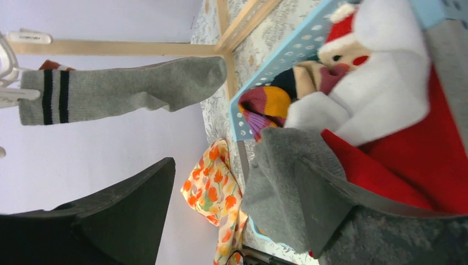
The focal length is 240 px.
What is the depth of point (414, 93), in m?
0.142
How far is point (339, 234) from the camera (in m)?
0.086
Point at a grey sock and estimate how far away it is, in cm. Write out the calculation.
Location: (83, 95)
Edge pixels: (39, 97), (223, 82)
Size in pixels = √((223 - 39)² + (97 - 82)²) = 185 px
True size ≈ 25.5 cm
Distance = focal length × true size / size in pixels = 240 × 25.5 / 185 = 33.1 cm
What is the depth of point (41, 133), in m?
0.696
